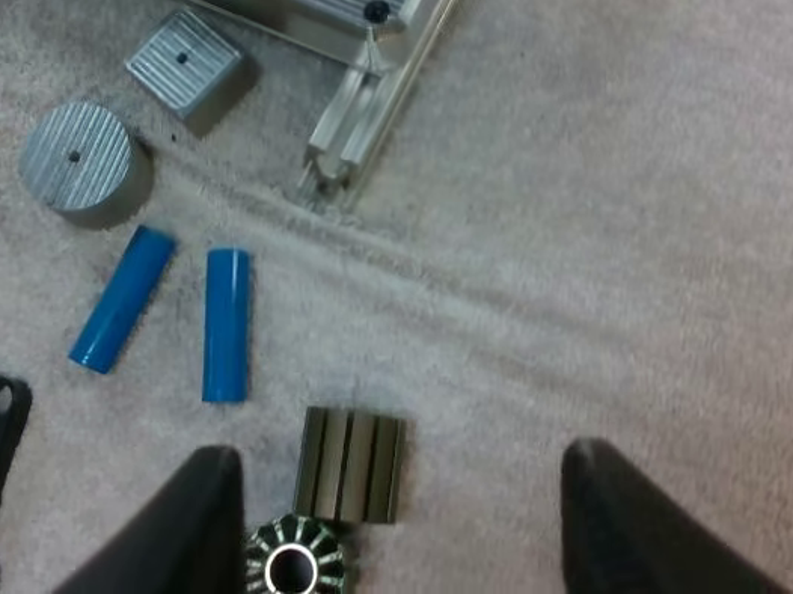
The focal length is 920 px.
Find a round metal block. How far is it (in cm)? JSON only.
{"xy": [85, 168], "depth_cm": 39.2}
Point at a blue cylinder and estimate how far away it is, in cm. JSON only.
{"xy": [148, 254], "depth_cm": 39.3}
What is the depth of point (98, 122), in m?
0.40
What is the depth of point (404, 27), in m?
0.36
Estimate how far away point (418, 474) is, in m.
0.37
